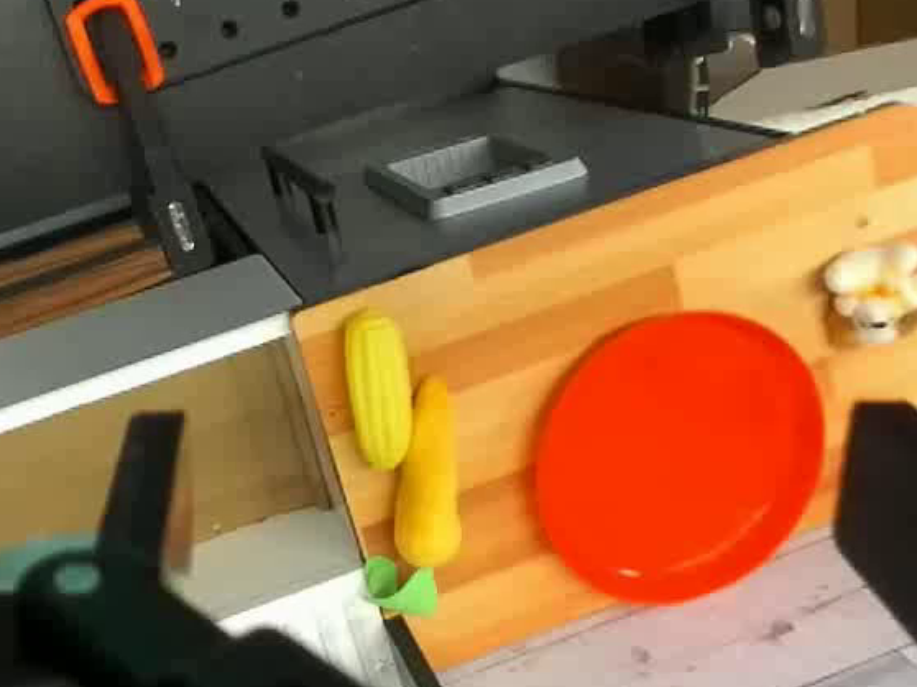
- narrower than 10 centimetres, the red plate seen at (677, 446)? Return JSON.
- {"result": false}
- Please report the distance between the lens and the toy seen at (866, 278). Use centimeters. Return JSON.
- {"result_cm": 70.2}
